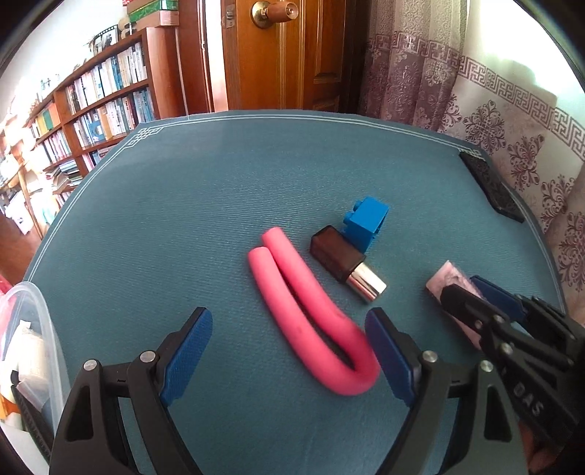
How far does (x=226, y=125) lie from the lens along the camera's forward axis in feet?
1.036

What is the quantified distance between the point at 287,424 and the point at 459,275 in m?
0.143

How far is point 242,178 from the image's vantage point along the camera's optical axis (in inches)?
8.63

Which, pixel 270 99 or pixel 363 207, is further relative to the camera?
pixel 270 99

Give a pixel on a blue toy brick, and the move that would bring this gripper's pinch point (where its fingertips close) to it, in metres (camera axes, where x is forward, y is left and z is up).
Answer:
[365,223], offset (0.008, -0.050, 0.052)

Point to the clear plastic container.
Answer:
(40, 347)

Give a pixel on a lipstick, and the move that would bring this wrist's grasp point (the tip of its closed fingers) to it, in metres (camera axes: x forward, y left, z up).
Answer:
(343,267), offset (0.005, -0.034, 0.024)

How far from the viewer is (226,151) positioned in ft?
0.846

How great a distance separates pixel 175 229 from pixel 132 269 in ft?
0.170

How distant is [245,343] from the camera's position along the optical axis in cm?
12.3

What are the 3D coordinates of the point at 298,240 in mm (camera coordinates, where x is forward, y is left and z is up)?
(170, -7, 7)

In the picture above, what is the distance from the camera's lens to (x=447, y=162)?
269 mm

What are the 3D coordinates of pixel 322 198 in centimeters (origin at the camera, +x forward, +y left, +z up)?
(20.0, -3.1, 4.7)

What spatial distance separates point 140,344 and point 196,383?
0.160 ft

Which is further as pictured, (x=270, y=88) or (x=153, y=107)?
(x=153, y=107)

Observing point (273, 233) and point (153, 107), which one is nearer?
point (273, 233)

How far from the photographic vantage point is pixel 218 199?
7.89 inches

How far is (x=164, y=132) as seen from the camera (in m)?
0.323

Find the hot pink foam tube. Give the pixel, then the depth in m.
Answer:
(303, 311), 0.132 m

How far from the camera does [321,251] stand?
5.72 inches

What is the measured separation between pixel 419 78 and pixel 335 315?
51.4 cm
